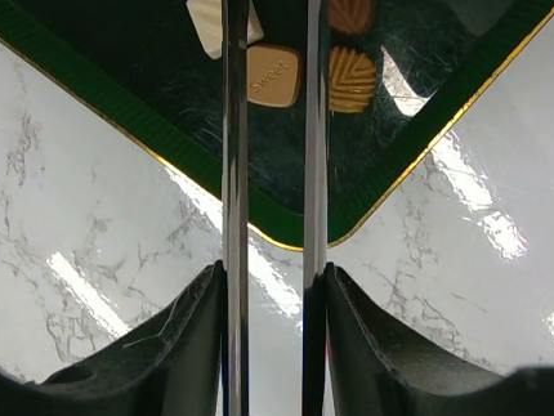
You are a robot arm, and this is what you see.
(1) When you look at this picture and think about how far things are from the camera, which would you say is nearer, the spot at pixel column 92, row 232 or the spot at pixel column 455, row 83?
A) the spot at pixel column 455, row 83 B) the spot at pixel column 92, row 232
Solution: A
(2) What distance separates the spot at pixel column 463, row 187 from the camera?
A) 24.0 centimetres B) 63.7 centimetres C) 39.1 centimetres D) 103.7 centimetres
Solution: A
(3) What is the true 3D distance from the spot at pixel column 455, row 83 to the spot at pixel column 362, row 251?
A) 6.1 centimetres B) 9.3 centimetres
Solution: B
(4) please estimate depth for the spot at pixel column 430, row 268
A) 265.8 centimetres B) 122.0 centimetres C) 56.0 centimetres D) 25.7 centimetres
Solution: D
(5) Compute the norm of the vector from the spot at pixel column 218, row 9 to the spot at pixel column 522, row 206.
A) 3.5 centimetres B) 5.9 centimetres C) 16.7 centimetres D) 9.9 centimetres
Solution: C
(6) What is the true 3D distance from the spot at pixel column 92, row 232 to the spot at pixel column 463, row 187?
A) 11.0 centimetres B) 3.5 centimetres C) 19.4 centimetres D) 6.2 centimetres
Solution: C
(7) Give the depth of the spot at pixel column 522, row 206 relative to the camera.
A) 8.1 centimetres B) 41.2 centimetres C) 14.0 centimetres D) 24.0 centimetres
Solution: D
(8) The spot at pixel column 362, row 251 or the spot at pixel column 218, row 9, which one's closer?
A) the spot at pixel column 218, row 9 B) the spot at pixel column 362, row 251
Solution: A
